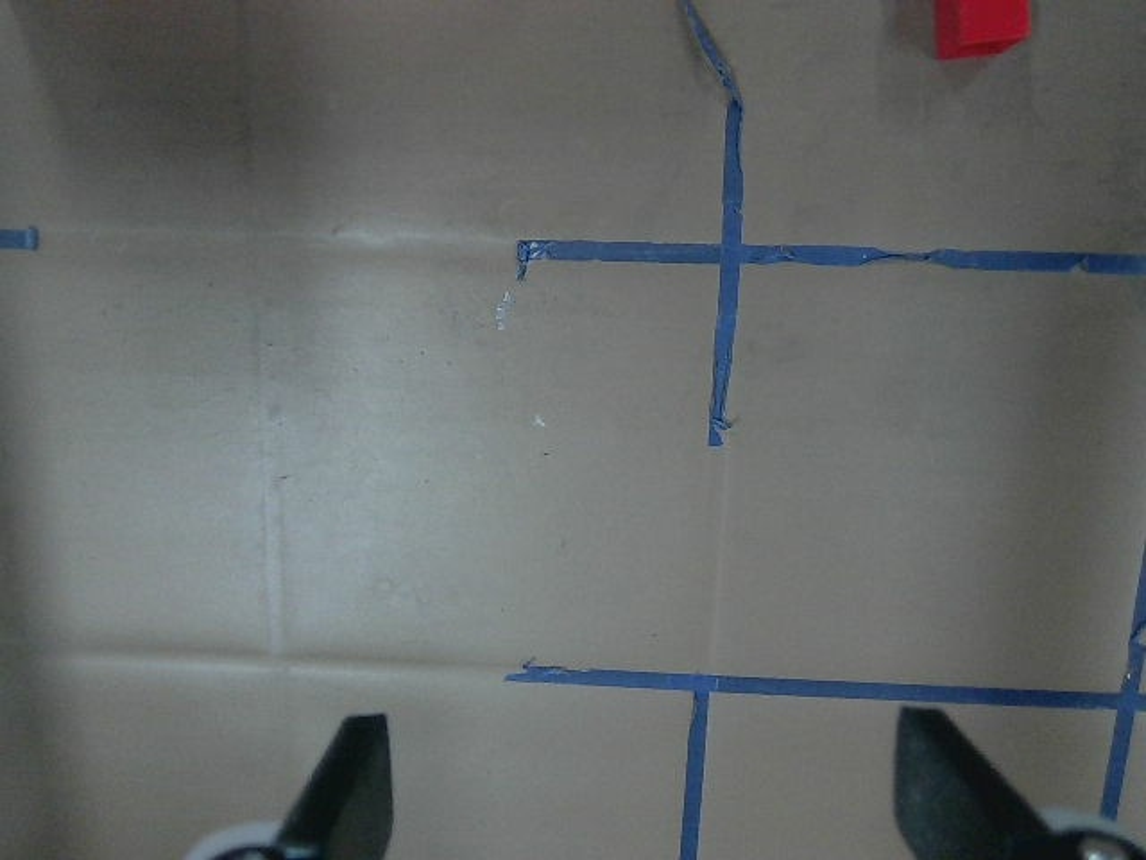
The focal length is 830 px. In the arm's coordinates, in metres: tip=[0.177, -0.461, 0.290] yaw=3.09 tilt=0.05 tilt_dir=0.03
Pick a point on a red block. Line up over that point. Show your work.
Red block: at (973, 27)
Where the gripper would land: (626, 472)
Offset right in the image ~ 0.160 m
Offset up in the image ~ 0.211 m
Image right, in the arm's axes = (cos(yaw), sin(yaw)) = (cos(3.09), sin(3.09)) = (-0.999, 0.052)
Image up, in the arm's axes = (-sin(yaw), cos(yaw)) = (-0.052, -0.999)
Move = offset right * image right + offset up * image up = 0.160 * (-0.999, 0.052) + 0.211 * (-0.052, -0.999) = (-0.171, -0.202) m
New position = tip + move = (0.177, -0.461) + (-0.171, -0.202) = (0.006, -0.663) m
Distance to move = sqrt((-0.171)**2 + (-0.202)**2) = 0.265 m
Lined up before moving (within 0.02 m)? 0.265 >= 0.02, so no
